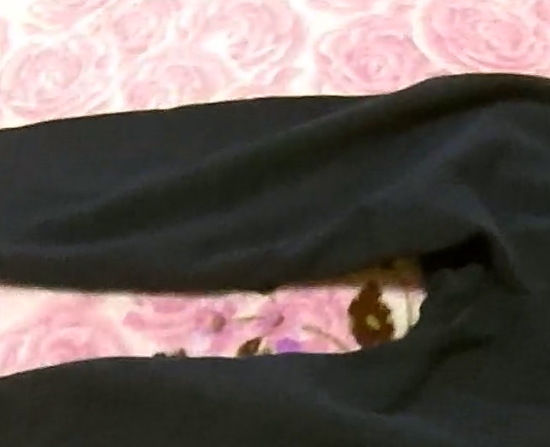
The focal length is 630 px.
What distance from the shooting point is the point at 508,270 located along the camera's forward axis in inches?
15.31

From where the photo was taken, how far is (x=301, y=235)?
17.09 inches

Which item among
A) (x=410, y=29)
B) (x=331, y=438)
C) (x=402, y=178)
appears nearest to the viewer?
(x=331, y=438)

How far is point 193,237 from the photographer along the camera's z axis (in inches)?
17.32

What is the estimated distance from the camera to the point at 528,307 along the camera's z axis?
39.8 cm

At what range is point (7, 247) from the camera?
0.472m

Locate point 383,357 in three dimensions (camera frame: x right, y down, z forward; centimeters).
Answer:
(6.6, 8.1, 38.4)

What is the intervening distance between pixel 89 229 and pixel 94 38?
0.263 m

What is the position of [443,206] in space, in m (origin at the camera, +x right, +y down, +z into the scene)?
(0.105, -0.012, 0.401)

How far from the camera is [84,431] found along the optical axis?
0.390 meters

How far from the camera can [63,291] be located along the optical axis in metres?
0.447

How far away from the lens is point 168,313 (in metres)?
0.427

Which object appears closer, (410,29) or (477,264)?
(477,264)

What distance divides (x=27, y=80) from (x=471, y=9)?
437 mm

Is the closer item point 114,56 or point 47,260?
point 47,260

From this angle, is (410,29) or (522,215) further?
(410,29)

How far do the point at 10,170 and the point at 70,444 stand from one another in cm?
25.2

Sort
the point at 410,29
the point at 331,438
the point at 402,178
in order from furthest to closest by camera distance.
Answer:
the point at 410,29 > the point at 402,178 > the point at 331,438

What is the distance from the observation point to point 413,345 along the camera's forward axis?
385 millimetres

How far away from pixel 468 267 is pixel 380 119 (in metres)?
0.141

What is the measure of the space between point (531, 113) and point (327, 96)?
6.55 inches

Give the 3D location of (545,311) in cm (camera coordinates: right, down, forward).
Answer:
(17.9, 5.4, 39.9)

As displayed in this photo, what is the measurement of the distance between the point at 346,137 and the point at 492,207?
0.118 metres
